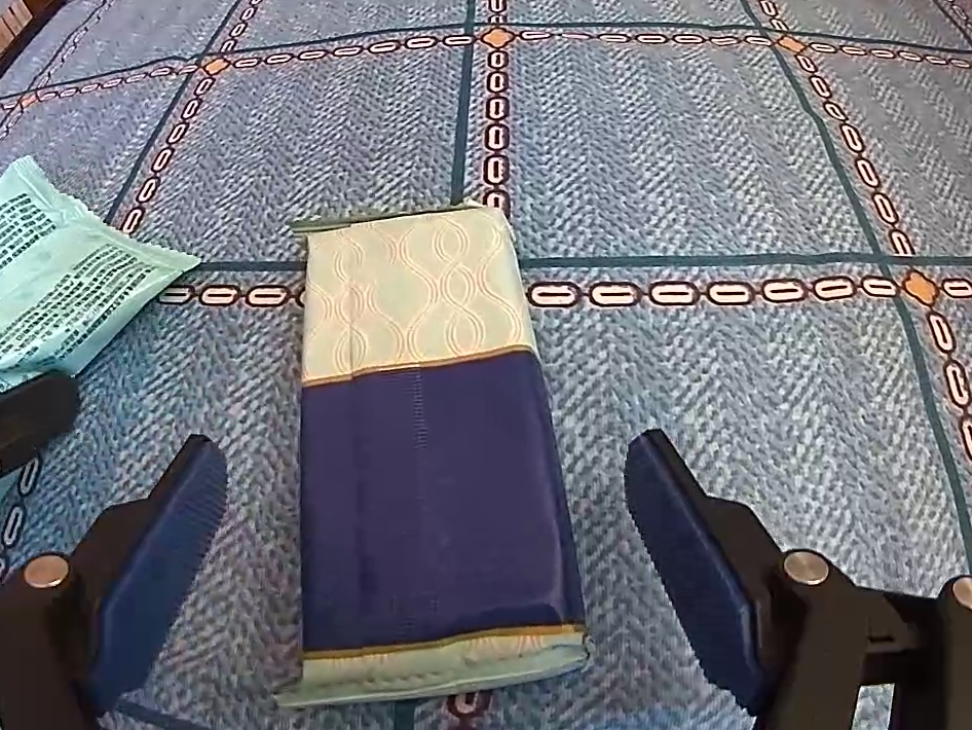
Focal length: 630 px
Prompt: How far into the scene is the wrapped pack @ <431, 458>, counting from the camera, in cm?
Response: Approximately 12.2 centimetres.

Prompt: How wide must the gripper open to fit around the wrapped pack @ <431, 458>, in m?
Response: That'd be about 0.052 metres.

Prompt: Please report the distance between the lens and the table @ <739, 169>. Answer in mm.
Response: It's about 179 millimetres away.

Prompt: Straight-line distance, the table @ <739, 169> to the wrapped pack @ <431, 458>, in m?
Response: About 0.132 metres, straight-line.

